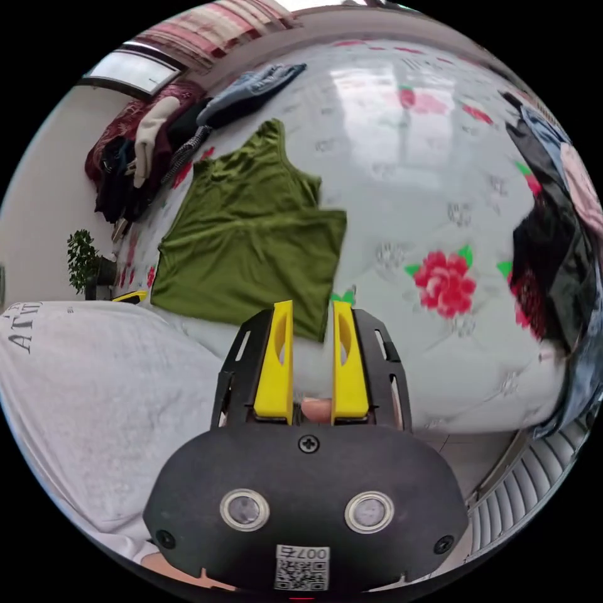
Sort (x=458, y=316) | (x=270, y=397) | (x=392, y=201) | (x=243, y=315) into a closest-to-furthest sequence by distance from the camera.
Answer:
(x=270, y=397) < (x=458, y=316) < (x=392, y=201) < (x=243, y=315)

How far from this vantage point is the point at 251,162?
27.2 centimetres

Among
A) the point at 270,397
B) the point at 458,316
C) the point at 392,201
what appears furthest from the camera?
the point at 392,201

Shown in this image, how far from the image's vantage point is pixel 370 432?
1.80 inches

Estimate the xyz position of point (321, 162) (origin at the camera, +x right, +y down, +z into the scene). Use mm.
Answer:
(32, -228, 220)

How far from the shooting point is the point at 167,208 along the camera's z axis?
44.9 cm

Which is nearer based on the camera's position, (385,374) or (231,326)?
(385,374)

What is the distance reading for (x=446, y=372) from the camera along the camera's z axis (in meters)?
0.149

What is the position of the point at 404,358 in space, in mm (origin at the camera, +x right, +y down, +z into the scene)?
(115, 55, 172)

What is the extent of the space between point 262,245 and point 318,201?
0.337 ft

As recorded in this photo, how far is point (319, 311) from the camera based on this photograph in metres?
0.212

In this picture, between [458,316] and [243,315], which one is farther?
[243,315]

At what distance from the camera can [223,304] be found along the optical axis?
27.9cm

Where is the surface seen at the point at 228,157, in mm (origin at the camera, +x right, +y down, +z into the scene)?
(-171, -355, 305)

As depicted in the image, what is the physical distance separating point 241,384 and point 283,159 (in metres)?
0.344

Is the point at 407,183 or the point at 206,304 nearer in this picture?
the point at 407,183

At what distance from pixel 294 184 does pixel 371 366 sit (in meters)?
0.274

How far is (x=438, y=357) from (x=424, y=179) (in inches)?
8.80

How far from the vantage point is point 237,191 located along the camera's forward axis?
0.284 meters

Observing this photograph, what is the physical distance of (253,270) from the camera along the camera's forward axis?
0.840ft

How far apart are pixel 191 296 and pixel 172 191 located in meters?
0.479

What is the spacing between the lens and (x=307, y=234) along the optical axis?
0.223 meters

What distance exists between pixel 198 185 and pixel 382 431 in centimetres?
56.7
